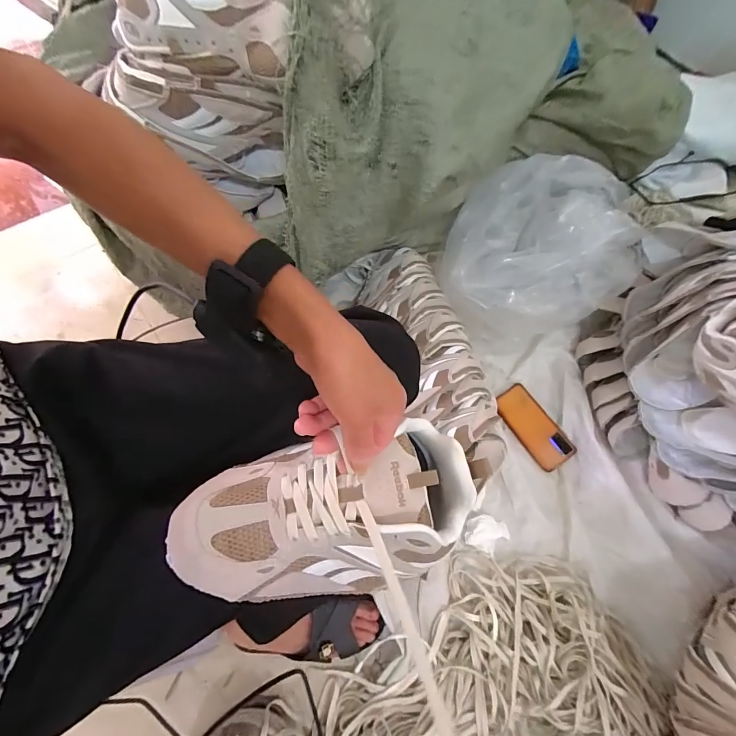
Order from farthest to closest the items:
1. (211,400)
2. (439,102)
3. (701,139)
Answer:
(701,139), (439,102), (211,400)

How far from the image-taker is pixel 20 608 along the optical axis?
0.26 metres

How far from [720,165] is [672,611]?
1.07 meters

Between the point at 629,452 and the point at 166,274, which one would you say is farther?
the point at 629,452

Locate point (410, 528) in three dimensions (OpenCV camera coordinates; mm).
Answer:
(31, 117, 270)

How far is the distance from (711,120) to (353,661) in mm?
1481

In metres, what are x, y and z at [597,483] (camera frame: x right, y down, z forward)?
(0.414, 0.208, 0.671)

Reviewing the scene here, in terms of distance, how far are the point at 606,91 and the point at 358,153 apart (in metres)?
0.65

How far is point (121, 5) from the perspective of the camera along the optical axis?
39.5cm

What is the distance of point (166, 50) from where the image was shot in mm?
400

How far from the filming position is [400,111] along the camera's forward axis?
474mm

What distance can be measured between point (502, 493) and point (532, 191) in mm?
515

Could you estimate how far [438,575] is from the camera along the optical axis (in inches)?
23.44

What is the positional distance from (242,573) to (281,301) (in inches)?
8.02

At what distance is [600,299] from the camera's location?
2.199 ft

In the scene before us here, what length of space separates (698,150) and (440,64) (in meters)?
0.95

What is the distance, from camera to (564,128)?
82.5 centimetres

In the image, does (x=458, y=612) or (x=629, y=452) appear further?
(x=629, y=452)

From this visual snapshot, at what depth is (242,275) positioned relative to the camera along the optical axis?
0.22 m

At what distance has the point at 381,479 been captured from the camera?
29.3cm

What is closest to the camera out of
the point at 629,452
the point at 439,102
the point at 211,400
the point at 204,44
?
the point at 211,400

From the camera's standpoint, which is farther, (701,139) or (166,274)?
(701,139)

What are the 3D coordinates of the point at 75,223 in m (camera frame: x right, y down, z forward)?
(-0.641, -0.316, 0.813)
